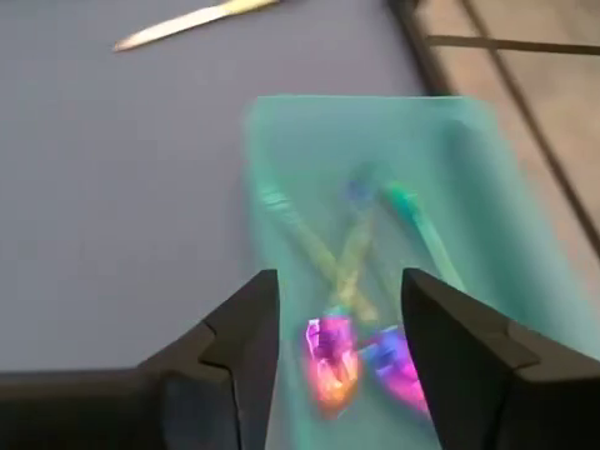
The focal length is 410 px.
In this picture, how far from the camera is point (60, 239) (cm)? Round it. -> 25 cm, roughly.
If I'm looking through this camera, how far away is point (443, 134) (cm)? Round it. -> Approximately 32 cm.
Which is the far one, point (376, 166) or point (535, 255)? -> Farther: point (376, 166)
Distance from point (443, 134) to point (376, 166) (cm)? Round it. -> About 6 cm, straight-line.
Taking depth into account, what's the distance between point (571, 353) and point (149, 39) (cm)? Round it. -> That's roughly 36 cm.
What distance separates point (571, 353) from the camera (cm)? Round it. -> Roughly 6 cm.
